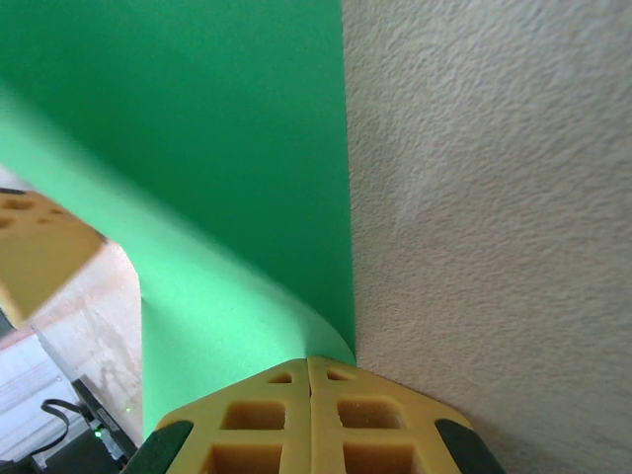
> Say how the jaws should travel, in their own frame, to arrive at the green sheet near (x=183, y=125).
2.6 cm to the left, then 5.8 cm up, then 0.7 cm forward
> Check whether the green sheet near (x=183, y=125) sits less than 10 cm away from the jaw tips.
yep
